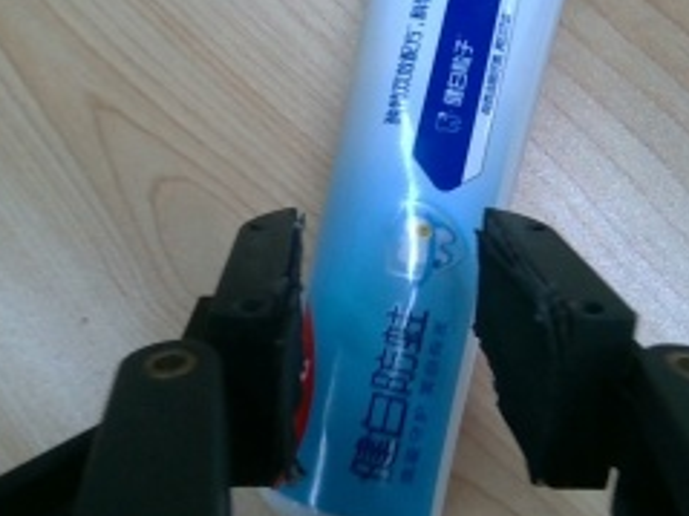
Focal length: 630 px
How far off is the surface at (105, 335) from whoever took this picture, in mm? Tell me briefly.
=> Approximately 163 millimetres.
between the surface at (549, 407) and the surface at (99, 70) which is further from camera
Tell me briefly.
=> The surface at (99, 70), I'd say.
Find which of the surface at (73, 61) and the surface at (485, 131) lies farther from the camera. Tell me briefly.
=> My answer is the surface at (73, 61).
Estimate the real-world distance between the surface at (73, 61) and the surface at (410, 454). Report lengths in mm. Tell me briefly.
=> Around 136 millimetres, point to point.
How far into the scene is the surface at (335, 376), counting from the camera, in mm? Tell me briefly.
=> Its depth is about 121 millimetres.
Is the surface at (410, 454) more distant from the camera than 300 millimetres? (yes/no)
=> No.
